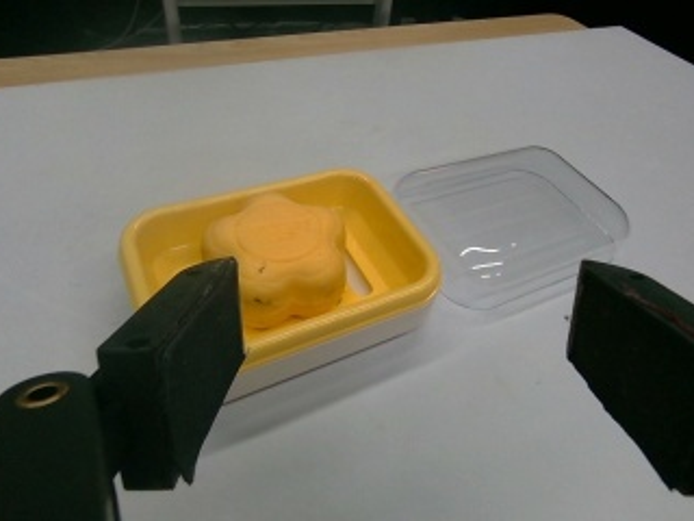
Q: Of the orange soap at (x=276, y=259) and the point at (x=458, y=350), which has the smaller depth?
A: The orange soap at (x=276, y=259)
Q: Depth-wise, which is further back, the point at (x=534, y=313) or the point at (x=519, y=422)?
A: The point at (x=534, y=313)
Q: For this image, determine the depth of the point at (x=356, y=446). Roughly is fine.
A: About 191mm
Q: Along the optical axis, what's the offset from the point at (x=445, y=333) to the point at (x=146, y=90)? Roughly is fine.
A: About 122mm
Q: In this picture, how far from the camera is the point at (x=454, y=196)? Roughly is fine.
A: About 308mm
